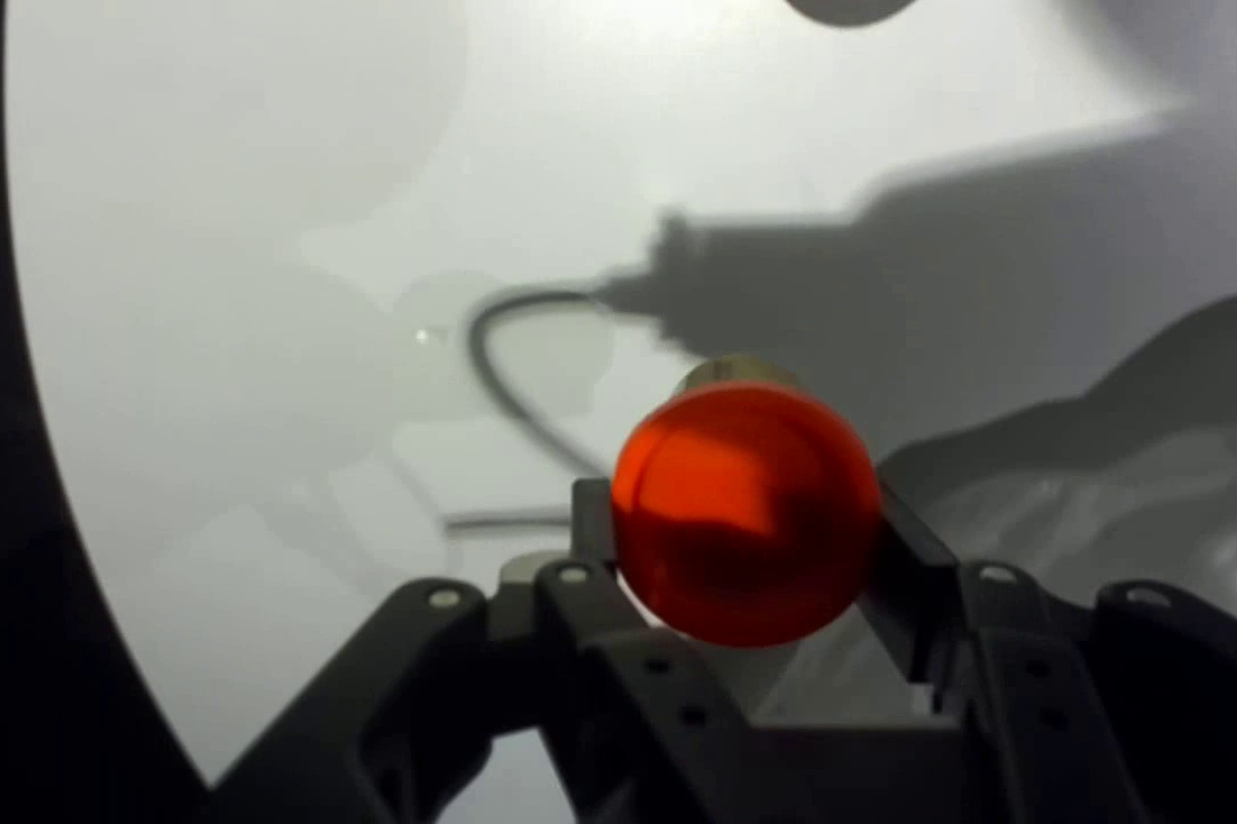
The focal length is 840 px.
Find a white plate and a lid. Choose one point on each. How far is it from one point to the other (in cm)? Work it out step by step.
White plate: pixel (1126, 516), depth ≈ 28.1 cm
Lid: pixel (759, 571), depth ≈ 15.6 cm
Gap across the image ≈ 14.9 cm
Depth gap = 28.1 − 15.6 = 12.5 cm
Straight-line distance = √(gap across the image² + depth gap²) = √(14.9² + 12.5²) = 19.4 cm
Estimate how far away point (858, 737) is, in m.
0.09
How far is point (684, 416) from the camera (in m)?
0.15
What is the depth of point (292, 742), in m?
0.09
